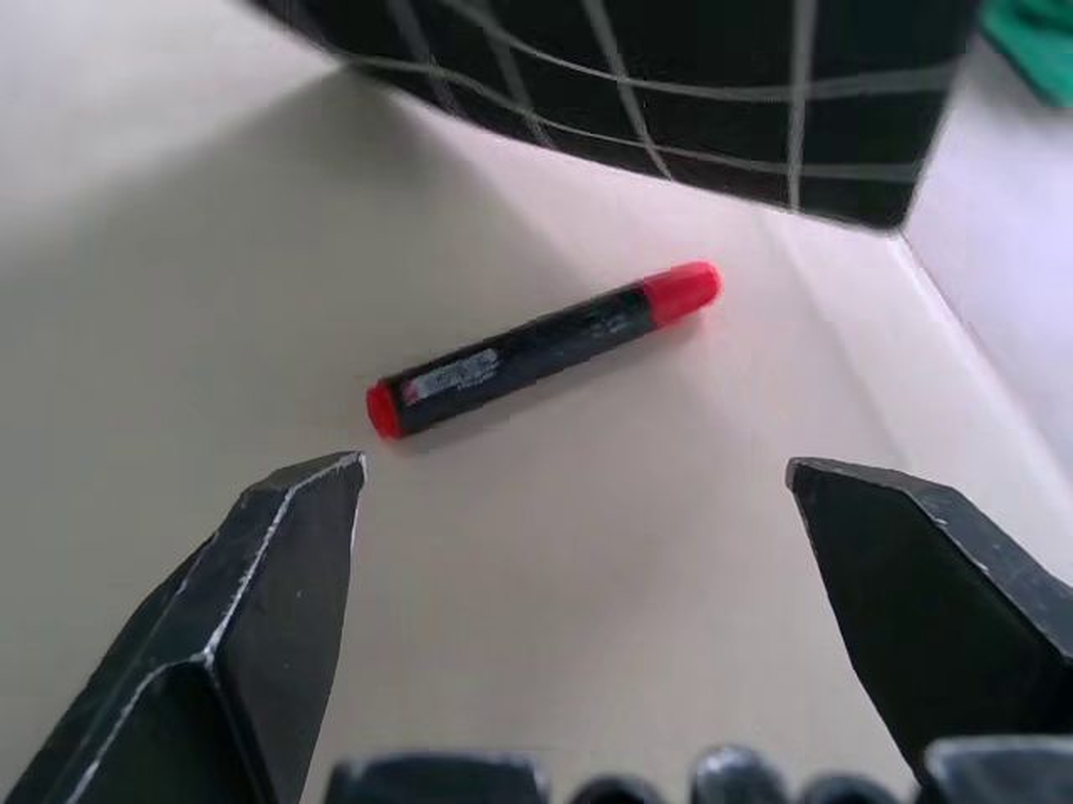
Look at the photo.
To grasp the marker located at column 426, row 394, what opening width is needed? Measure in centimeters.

~1.6 centimeters

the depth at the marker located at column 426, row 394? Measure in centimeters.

~17.4 centimeters

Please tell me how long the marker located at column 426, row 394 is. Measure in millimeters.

~111 millimeters

